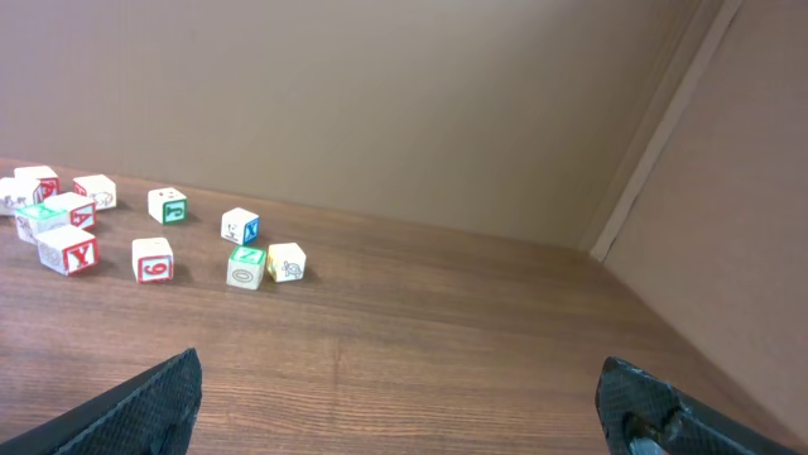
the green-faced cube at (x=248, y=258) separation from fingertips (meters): 0.34
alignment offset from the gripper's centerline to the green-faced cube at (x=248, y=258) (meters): 0.15 left / 0.13 down
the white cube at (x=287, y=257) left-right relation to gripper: left
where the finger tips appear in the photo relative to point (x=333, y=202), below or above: below
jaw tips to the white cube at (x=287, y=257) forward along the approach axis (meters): 0.30
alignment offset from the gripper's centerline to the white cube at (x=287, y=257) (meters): 0.12 left / 0.14 down
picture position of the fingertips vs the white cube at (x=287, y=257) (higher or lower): lower
